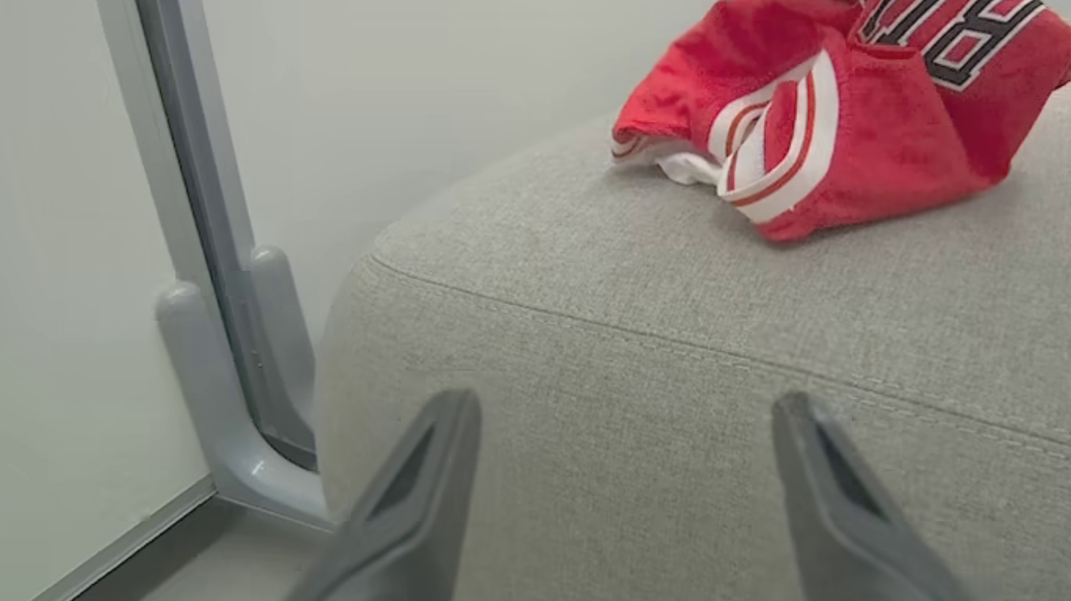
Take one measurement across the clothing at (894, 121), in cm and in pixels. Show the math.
Actual size ≈ 16.0 cm
Opposite edges: (716, 5), (991, 185)
Size in pixels = √((991 - 716)² + (185 - 5)²) = 329 px
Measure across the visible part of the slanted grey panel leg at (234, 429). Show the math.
Actual size ≈ 19.8 cm
Opposite edges: (158, 304), (289, 519)
Size in pixels = √((289 - 158)² + (519 - 304)²) = 252 px
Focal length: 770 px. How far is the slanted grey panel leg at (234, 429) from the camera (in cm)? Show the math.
Depth = focal length · actual size / size in pixels = 770 · 19.8 / 252 = 60.5 cm
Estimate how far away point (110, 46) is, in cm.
48.4
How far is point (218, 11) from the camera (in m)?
0.546
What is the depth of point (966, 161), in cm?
34.5
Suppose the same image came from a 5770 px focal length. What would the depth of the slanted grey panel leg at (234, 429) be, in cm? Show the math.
Depth = focal length · actual size / size in pixels = 5770 · 19.8 / 252 = 453.4 cm
